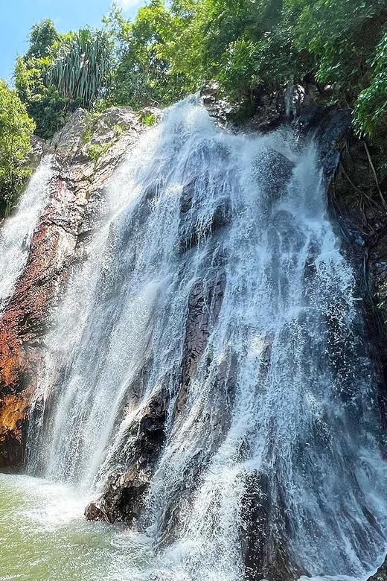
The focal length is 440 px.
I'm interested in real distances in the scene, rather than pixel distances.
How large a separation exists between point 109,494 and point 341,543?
3.47 meters

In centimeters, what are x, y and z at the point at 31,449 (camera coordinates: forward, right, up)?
(960, -357, -351)

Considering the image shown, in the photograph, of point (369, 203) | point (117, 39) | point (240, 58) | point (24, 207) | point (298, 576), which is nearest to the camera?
point (298, 576)

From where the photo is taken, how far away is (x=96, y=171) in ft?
54.0

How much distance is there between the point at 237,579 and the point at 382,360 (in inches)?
156

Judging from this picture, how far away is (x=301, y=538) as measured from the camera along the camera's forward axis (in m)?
5.23

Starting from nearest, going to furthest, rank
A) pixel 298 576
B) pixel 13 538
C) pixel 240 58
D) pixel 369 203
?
1. pixel 298 576
2. pixel 13 538
3. pixel 369 203
4. pixel 240 58

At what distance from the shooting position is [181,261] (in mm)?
10156

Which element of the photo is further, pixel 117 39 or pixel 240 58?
pixel 117 39

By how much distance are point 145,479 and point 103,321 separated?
15.1 feet

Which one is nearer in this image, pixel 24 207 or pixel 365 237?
pixel 365 237

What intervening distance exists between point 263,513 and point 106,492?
2681 mm

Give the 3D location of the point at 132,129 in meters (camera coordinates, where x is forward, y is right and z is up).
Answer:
(18.16, -2.56, 6.72)

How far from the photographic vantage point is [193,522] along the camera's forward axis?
18.7 feet

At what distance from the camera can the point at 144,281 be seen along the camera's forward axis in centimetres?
1056

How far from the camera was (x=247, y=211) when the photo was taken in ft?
33.6

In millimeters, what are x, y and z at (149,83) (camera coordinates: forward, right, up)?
(25172, -2518, 11988)

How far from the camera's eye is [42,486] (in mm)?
8305

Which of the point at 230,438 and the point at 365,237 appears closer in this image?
the point at 230,438

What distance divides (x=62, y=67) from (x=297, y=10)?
63.3 ft

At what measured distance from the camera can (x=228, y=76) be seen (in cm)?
1250

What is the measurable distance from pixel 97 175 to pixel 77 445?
10603 mm

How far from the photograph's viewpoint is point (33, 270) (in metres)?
13.1
